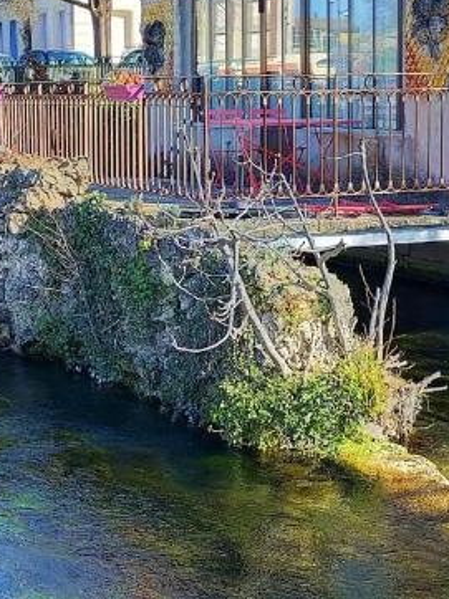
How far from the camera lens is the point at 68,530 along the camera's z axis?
9120 millimetres

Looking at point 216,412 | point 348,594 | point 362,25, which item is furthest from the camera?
point 362,25

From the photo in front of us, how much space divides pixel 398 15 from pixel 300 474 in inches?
251

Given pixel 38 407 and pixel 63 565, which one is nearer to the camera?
pixel 63 565

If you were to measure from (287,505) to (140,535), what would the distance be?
1141 millimetres

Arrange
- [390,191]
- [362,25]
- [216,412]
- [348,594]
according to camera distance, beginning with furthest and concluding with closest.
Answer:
[362,25] → [390,191] → [216,412] → [348,594]

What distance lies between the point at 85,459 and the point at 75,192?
13.2 feet

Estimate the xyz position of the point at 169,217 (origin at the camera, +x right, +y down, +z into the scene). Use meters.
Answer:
(-0.50, -0.75, 12.02)

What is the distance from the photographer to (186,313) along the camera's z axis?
11.3 meters

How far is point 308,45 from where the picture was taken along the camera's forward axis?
16601 millimetres

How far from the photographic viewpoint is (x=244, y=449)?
10.7 m

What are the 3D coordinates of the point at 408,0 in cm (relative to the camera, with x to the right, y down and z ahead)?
(197, -320, 1397)

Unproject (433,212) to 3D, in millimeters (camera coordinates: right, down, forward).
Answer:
(2109, -880, 13270)

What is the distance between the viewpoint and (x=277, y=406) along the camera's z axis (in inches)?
413

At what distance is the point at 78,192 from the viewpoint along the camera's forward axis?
13835 millimetres

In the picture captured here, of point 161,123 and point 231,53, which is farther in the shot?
point 231,53

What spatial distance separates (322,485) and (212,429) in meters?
1.47

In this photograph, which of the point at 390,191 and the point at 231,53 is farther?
the point at 231,53

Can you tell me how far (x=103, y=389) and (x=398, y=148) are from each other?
4362 millimetres

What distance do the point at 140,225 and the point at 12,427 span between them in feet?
7.10

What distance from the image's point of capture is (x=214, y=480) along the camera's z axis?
10.0 m

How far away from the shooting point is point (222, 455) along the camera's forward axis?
34.8ft

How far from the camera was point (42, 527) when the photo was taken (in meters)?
9.17
